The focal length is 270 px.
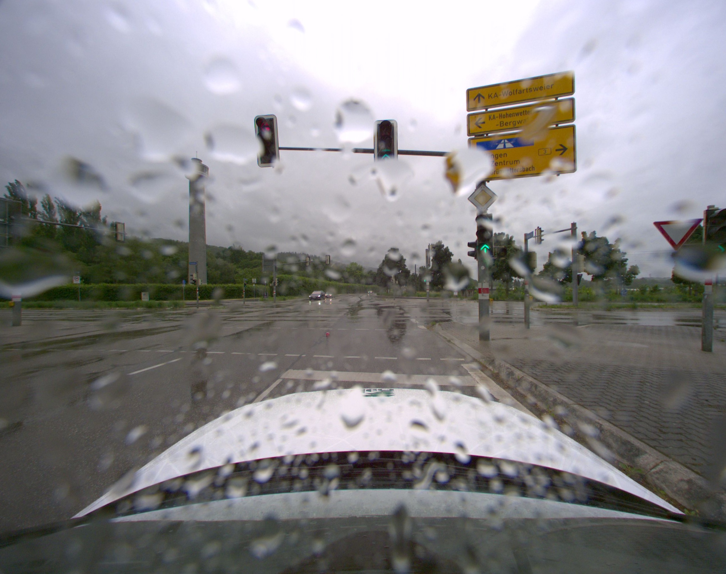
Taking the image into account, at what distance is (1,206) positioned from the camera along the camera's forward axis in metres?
12.9

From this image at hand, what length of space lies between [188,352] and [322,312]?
11.2 m

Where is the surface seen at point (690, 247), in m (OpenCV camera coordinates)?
(39.37, -4.57, 33.22)

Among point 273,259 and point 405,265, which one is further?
point 405,265

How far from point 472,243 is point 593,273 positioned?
38.0m

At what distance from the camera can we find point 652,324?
32.2ft

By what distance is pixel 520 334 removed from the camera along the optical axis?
8374 millimetres

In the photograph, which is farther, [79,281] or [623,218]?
[79,281]

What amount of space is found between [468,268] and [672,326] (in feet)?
25.6

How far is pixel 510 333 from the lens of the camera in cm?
858

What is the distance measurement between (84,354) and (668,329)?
54.7ft

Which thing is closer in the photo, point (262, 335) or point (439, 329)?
point (262, 335)

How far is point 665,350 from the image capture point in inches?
247

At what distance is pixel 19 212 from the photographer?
13.3 metres

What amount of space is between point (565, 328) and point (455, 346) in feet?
18.1

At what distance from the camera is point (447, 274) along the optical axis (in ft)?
149

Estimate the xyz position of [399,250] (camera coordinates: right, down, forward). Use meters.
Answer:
(6.38, -6.81, 54.71)

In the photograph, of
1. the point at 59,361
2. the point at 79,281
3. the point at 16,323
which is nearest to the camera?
the point at 59,361

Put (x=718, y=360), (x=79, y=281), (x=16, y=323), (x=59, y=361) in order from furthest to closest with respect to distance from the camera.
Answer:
(x=79, y=281)
(x=16, y=323)
(x=59, y=361)
(x=718, y=360)

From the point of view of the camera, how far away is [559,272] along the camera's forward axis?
49.8 m

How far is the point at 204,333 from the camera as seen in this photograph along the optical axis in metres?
9.46

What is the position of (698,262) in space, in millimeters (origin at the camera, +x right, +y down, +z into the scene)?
(39329, -2663, 32312)

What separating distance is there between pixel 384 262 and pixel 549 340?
5763 centimetres
